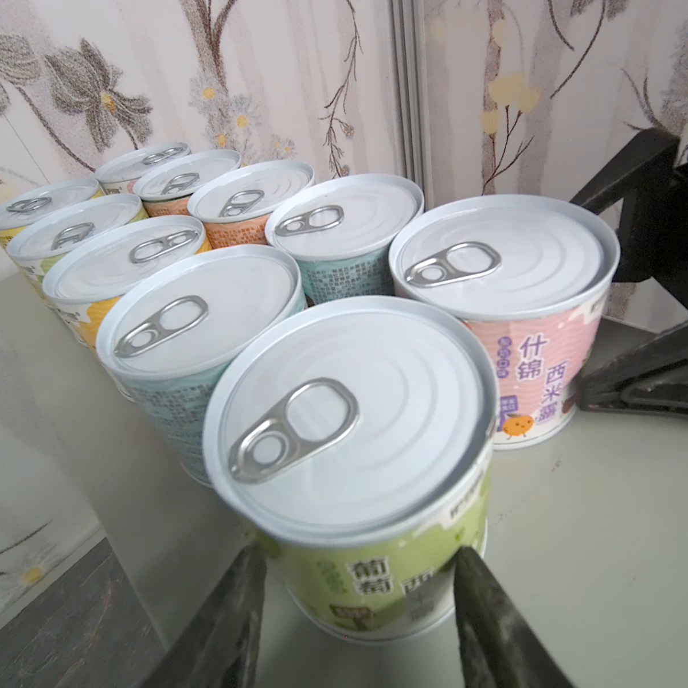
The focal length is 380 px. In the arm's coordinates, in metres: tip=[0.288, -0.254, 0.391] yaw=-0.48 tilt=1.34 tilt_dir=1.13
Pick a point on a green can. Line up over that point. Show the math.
Green can: pixel (352, 409)
Spot straight below the gripper: (356, 561)
Offset right in the image: about 0.003 m
Offset up in the image: about 0.024 m
Image right, in the arm's axes = (cos(yaw), sin(yaw)) = (cos(-0.48), sin(-0.48)) = (0.887, -0.462)
Image up, in the arm's axes = (-sin(yaw), cos(yaw)) = (0.462, 0.887)
Move = offset right * image right + offset up * image up = 0.003 * (0.887, -0.462) + 0.024 * (0.462, 0.887) = (0.014, 0.020) m
Target = tip + move = (0.288, -0.254) + (0.014, 0.020) = (0.302, -0.234) m
Length of the move = sqrt(0.014^2 + 0.020^2) = 0.024 m
Lined up already (within 0.02 m)? 0.024 >= 0.02, so no
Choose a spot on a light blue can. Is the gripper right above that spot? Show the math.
Light blue can: pixel (337, 225)
Spot straight below the gripper: (356, 561)
Offset right in the image: about -0.004 m
Offset up in the image: about 0.124 m
Image right, in the arm's axes = (cos(yaw), sin(yaw)) = (cos(-0.48), sin(-0.48)) = (0.887, -0.462)
Image up, in the arm's axes = (-sin(yaw), cos(yaw)) = (0.462, 0.887)
Move = offset right * image right + offset up * image up = -0.004 * (0.887, -0.462) + 0.124 * (0.462, 0.887) = (0.054, 0.112) m
Target = tip + move = (0.288, -0.254) + (0.054, 0.112) = (0.342, -0.142) m
Length of the move = sqrt(0.054^2 + 0.112^2) = 0.124 m
Lined up (within 0.02 m)? 0.124 >= 0.02, so no
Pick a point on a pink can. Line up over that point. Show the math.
Pink can: pixel (513, 261)
Spot straight below the gripper: (356, 561)
Offset right in the image: about 0.058 m
Offset up in the image: about 0.075 m
Image right, in the arm's axes = (cos(yaw), sin(yaw)) = (cos(-0.48), sin(-0.48)) = (0.887, -0.462)
Image up, in the arm's axes = (-sin(yaw), cos(yaw)) = (0.462, 0.887)
Move = offset right * image right + offset up * image up = 0.058 * (0.887, -0.462) + 0.075 * (0.462, 0.887) = (0.086, 0.040) m
Target = tip + move = (0.288, -0.254) + (0.086, 0.040) = (0.374, -0.214) m
Length of the move = sqrt(0.086^2 + 0.040^2) = 0.095 m
Lined up already (within 0.02 m)? 0.095 >= 0.02, so no
